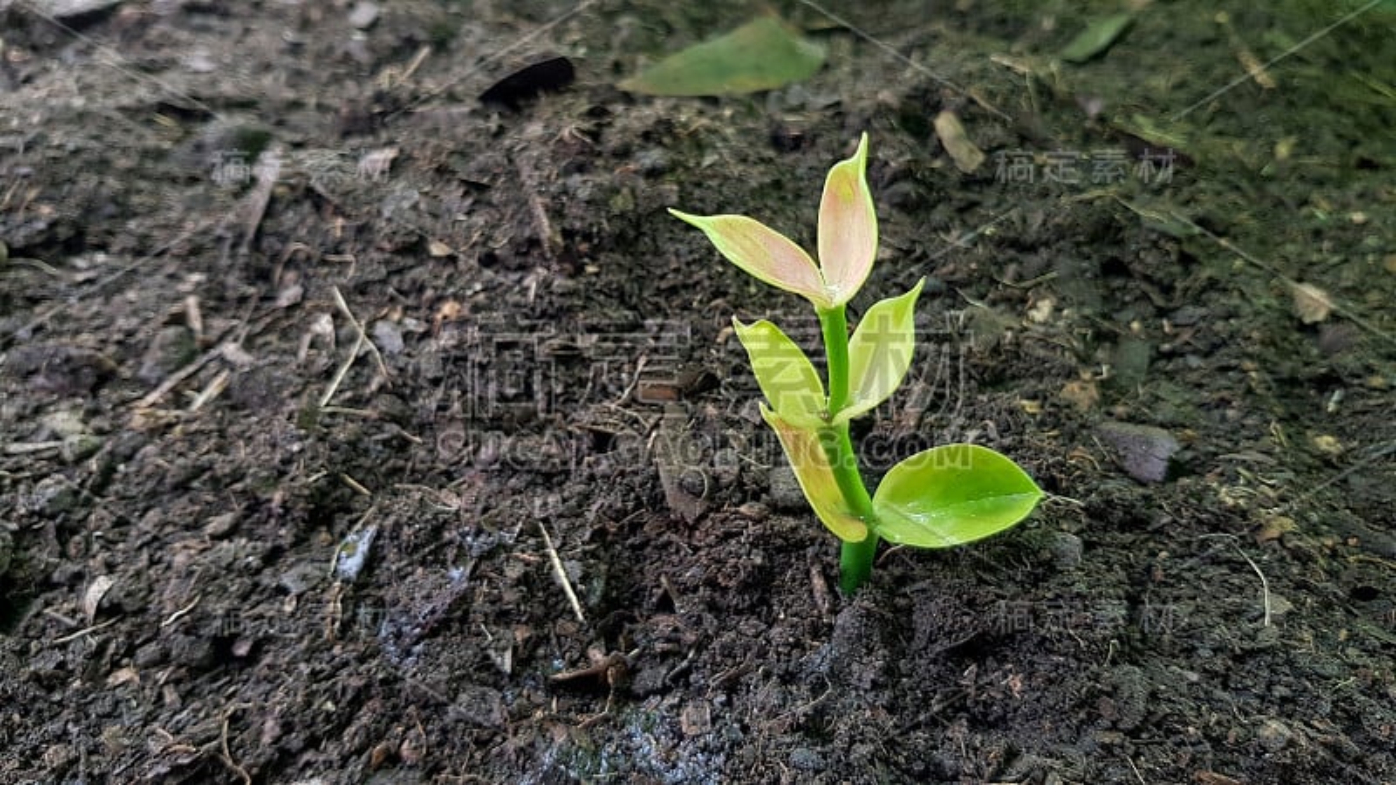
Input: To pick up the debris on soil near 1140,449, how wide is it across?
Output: Approx. 1.6cm
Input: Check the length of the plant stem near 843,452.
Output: Approx. 7.0cm
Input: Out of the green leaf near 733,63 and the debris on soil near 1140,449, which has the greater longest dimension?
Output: The green leaf
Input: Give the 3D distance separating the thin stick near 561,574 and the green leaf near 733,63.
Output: Approx. 24.8cm
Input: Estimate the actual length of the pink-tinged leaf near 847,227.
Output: Approx. 4.1cm
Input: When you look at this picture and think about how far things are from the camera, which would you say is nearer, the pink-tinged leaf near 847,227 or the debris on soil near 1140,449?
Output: The pink-tinged leaf
